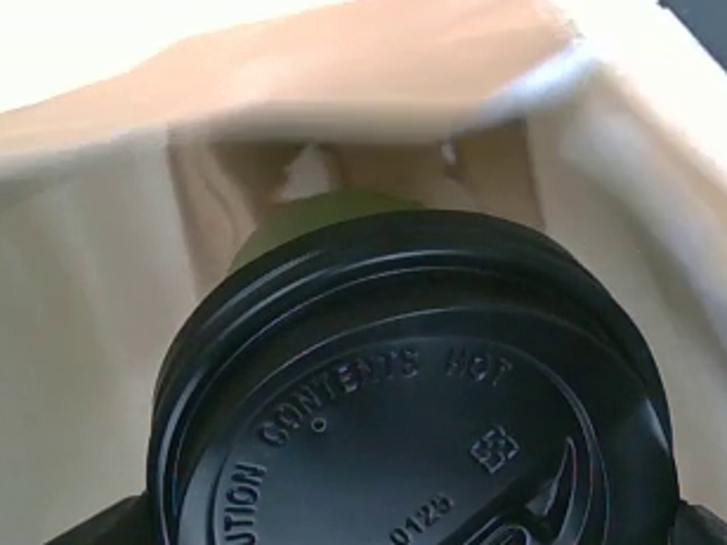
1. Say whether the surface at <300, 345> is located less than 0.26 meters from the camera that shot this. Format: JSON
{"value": true}
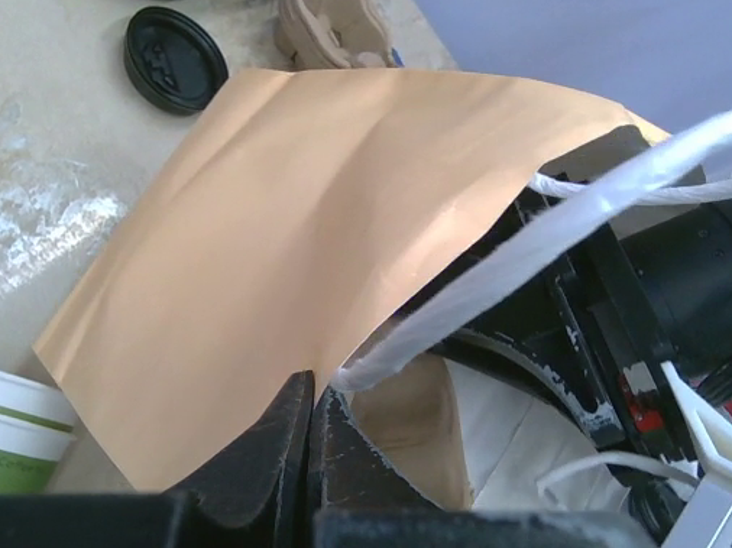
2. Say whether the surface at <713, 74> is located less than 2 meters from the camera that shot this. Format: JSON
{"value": true}
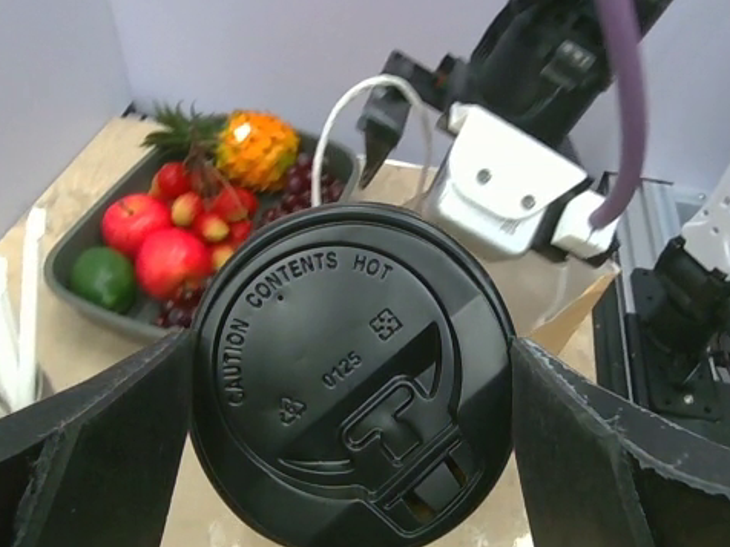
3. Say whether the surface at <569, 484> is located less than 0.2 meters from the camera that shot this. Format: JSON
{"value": true}
